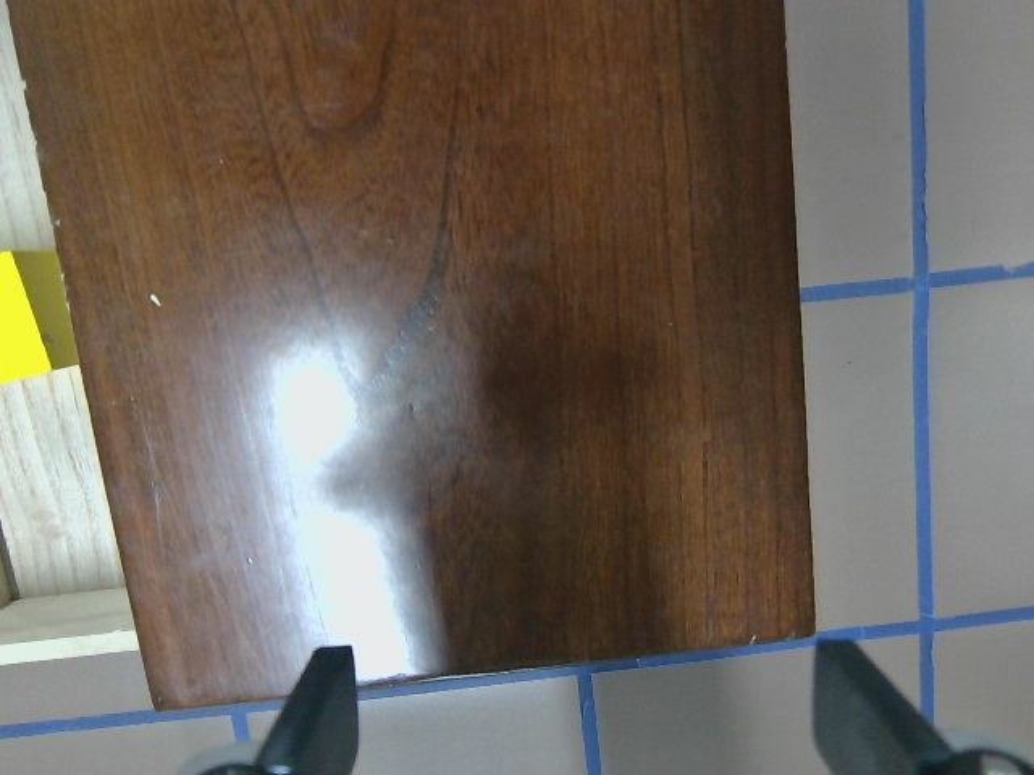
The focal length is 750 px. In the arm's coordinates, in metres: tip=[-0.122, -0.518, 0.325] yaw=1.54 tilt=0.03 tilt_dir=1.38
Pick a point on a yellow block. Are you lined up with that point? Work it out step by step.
Yellow block: at (23, 354)
Going straight down, the gripper lands at: (547, 506)
Error right in the picture: about -0.209 m
Error up in the picture: about 0.060 m
Picture right, in the arm's axes = (cos(yaw), sin(yaw)) = (cos(1.54), sin(1.54)) = (0.031, 1.000)
Picture up, in the arm's axes = (-sin(yaw), cos(yaw)) = (-1.000, 0.031)
Move = error right * picture right + error up * picture up = -0.209 * (0.031, 1.000) + 0.060 * (-1.000, 0.031) = (-0.066, -0.207) m
New position = tip + move = (-0.122, -0.518) + (-0.066, -0.207) = (-0.188, -0.725) m
Length of the move = sqrt((-0.066)^2 + (-0.207)^2) = 0.217 m
Lined up (within 0.02 m)? 0.217 >= 0.02, so no
